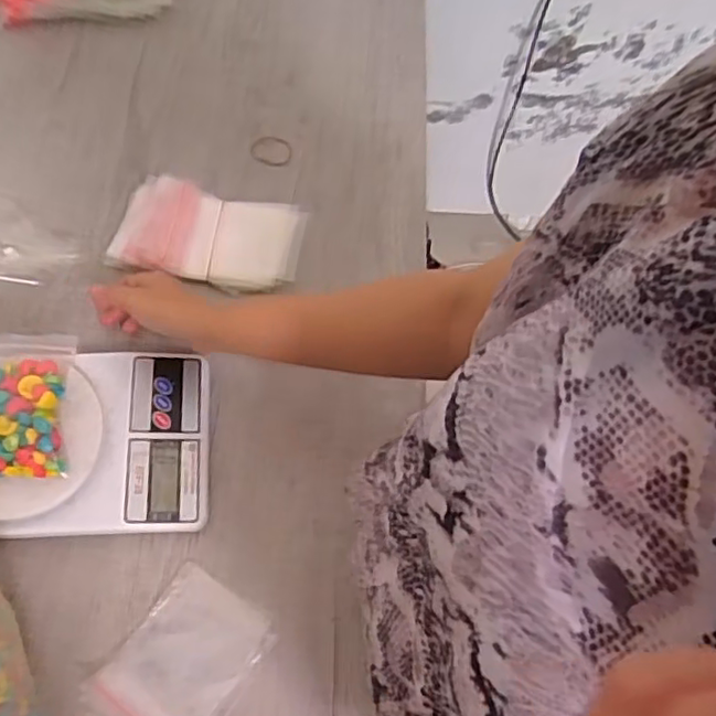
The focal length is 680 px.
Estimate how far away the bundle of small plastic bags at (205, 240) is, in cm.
62.0
